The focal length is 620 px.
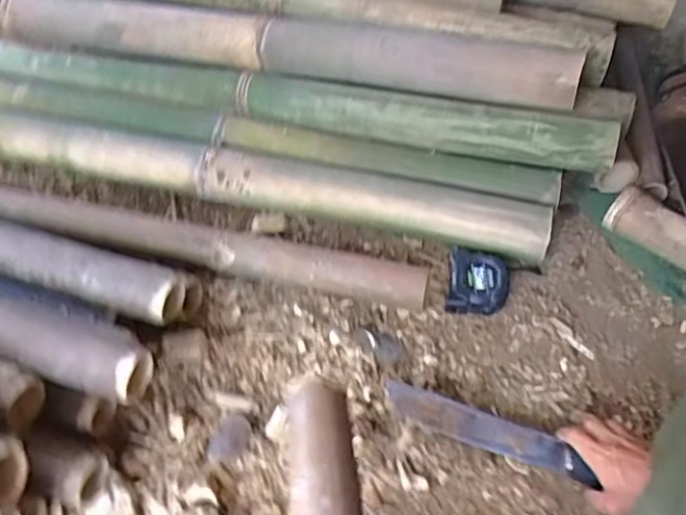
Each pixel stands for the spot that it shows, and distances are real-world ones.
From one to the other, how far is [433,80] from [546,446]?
1.672 feet

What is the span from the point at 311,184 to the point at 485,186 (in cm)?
24.9

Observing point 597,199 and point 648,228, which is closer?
point 648,228

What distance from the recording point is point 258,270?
81.6 centimetres

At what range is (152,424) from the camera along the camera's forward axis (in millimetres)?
715

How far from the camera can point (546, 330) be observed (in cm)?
80.1

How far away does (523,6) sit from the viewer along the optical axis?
105.3 cm

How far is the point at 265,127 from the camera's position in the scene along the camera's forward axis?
0.94 meters

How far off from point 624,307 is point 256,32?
2.139 ft

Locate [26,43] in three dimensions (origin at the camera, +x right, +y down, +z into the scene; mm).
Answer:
(-519, -351, 1036)

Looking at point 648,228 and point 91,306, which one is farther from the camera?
point 648,228

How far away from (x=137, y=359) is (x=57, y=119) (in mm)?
488

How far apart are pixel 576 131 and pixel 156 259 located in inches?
23.52

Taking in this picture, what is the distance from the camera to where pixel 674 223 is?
0.85m

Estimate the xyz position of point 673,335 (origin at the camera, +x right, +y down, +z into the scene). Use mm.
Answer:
(437, 103, 807)

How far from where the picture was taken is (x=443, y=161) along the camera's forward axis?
2.959 ft

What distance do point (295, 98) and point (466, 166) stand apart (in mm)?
267

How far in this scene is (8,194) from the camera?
0.89 m

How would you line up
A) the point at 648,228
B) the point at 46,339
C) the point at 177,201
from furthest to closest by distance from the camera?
the point at 177,201 > the point at 648,228 > the point at 46,339

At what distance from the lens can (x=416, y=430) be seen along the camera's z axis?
28.12 inches

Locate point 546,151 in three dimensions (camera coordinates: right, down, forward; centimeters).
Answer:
(28.0, -14.6, 84.7)

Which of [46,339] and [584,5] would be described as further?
[584,5]

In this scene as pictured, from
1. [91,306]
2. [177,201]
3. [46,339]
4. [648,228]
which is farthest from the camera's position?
[177,201]
